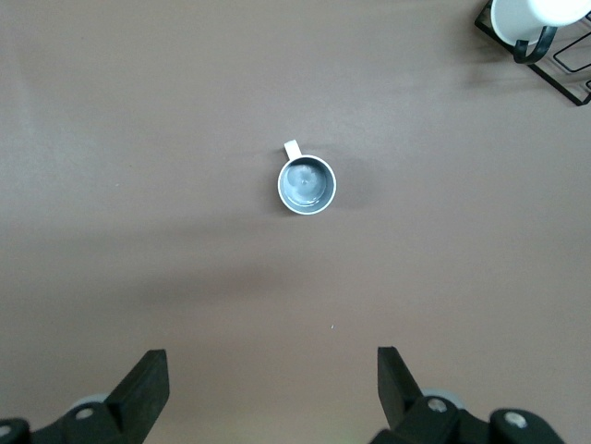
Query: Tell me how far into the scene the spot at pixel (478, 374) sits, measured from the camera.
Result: 0.650 m
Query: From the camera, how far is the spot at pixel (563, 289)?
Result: 0.624 m
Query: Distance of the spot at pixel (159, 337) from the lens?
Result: 0.638 m
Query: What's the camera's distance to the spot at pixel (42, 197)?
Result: 0.597 m
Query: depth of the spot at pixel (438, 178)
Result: 0.593 m
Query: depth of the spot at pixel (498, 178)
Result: 0.593 m
